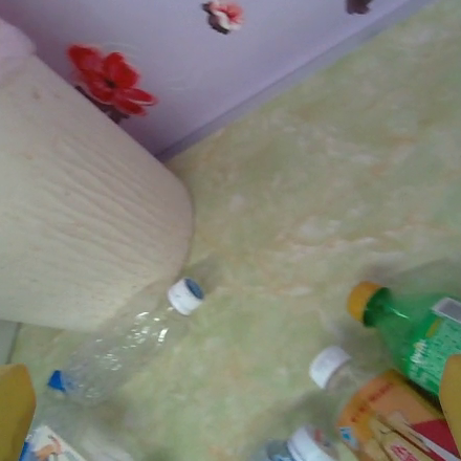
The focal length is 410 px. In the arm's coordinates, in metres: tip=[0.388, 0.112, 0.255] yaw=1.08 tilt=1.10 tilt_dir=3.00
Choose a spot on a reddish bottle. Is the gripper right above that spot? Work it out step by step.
Reddish bottle: pixel (393, 420)
Spot straight below the gripper: (425, 428)
Offset right in the image ≈ -0.016 m
Offset up in the image ≈ 0.005 m
Image right, in the arm's axes = (cos(yaw), sin(yaw)) = (cos(1.08), sin(1.08)) = (0.471, 0.882)
Image up, in the arm's axes = (-sin(yaw), cos(yaw)) = (-0.882, 0.471)
Move = offset right × image right + offset up × image up = -0.016 × (0.471, 0.882) + 0.005 × (-0.882, 0.471) = (-0.012, -0.012) m
Goal = tip + move = (0.388, 0.112) + (-0.012, -0.012) = (0.376, 0.100) m
Distance to move = √((-0.012)² + (-0.012)²) = 0.017 m
Lined up (within 0.02 m)? 0.017 < 0.02, so yes
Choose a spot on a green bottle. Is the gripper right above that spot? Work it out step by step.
Green bottle: pixel (445, 337)
Spot straight below the gripper: (425, 428)
Offset right in the image ≈ 0.022 m
Offset up in the image ≈ 0.045 m
Image right, in the arm's axes = (cos(yaw), sin(yaw)) = (cos(1.08), sin(1.08)) = (0.471, 0.882)
Image up, in the arm's axes = (-sin(yaw), cos(yaw)) = (-0.882, 0.471)
Move = offset right × image right + offset up × image up = 0.022 × (0.471, 0.882) + 0.045 × (-0.882, 0.471) = (-0.029, 0.041) m
Goal = tip + move = (0.388, 0.112) + (-0.029, 0.041) = (0.359, 0.153) m
Distance to move = √((-0.029)² + 0.041²) = 0.050 m
Lined up (within 0.02 m)? 0.050 ≥ 0.02, so no
